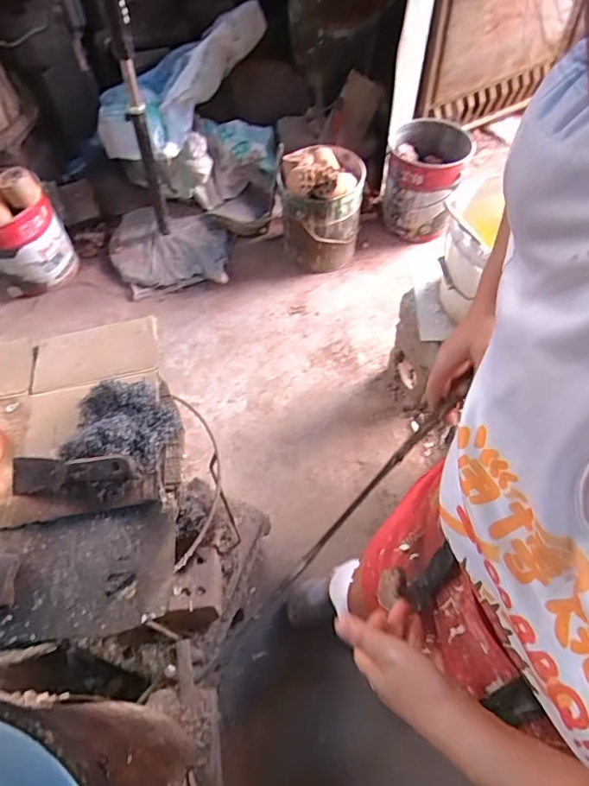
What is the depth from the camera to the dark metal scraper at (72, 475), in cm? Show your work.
Edge pixels: (12, 476), (133, 475)
True size across the line of sight ≈ 15.3 cm
Size in pixels = √((133 - 12)² + (476 - 475)²) = 121 px
Focal length ≈ 490 px
Depth = focal length · true size / size in pixels = 490 · 15.3 / 121 = 62.0 cm
